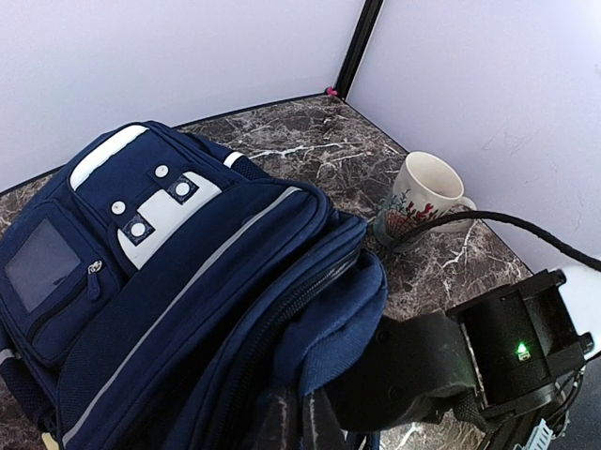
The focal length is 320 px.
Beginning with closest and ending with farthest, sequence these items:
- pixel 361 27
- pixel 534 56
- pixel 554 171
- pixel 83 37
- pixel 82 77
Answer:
1. pixel 83 37
2. pixel 82 77
3. pixel 534 56
4. pixel 554 171
5. pixel 361 27

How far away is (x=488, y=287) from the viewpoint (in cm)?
48.5

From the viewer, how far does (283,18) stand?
1.798 feet

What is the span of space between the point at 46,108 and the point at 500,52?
81.9 cm

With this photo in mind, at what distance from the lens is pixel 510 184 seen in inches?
23.08

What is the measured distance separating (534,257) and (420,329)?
677 mm

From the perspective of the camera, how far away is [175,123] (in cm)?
57.5

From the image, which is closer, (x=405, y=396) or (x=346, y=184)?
(x=405, y=396)

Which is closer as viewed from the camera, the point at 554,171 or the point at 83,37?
the point at 83,37

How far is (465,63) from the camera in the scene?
55.7 cm

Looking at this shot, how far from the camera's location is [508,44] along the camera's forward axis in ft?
1.53

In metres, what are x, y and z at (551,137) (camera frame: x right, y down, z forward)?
(0.511, -0.175, 0.475)

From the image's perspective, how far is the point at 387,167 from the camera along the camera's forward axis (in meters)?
0.62

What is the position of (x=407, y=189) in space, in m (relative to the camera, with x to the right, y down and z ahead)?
(0.150, -0.048, 0.403)

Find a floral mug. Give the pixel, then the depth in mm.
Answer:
(424, 199), 388 mm

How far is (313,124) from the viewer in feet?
2.17

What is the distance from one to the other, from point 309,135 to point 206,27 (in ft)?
0.96

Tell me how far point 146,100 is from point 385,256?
47.7cm
